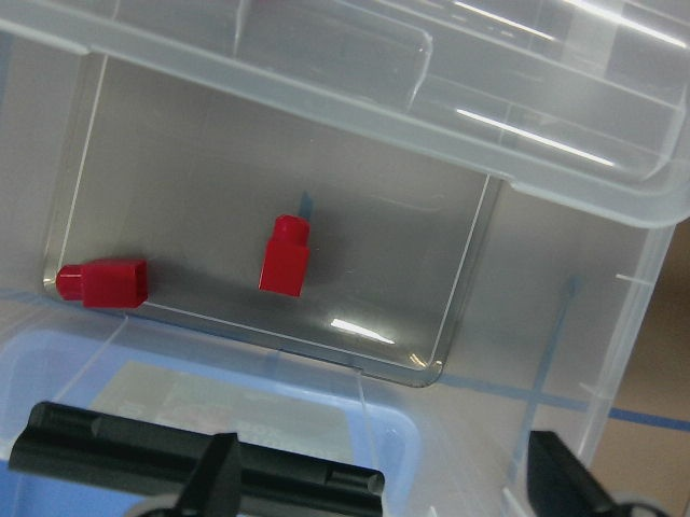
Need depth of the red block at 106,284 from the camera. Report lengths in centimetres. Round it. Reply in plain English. I'd estimate 35 centimetres.
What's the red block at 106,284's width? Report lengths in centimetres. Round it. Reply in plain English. It measures about 3 centimetres.
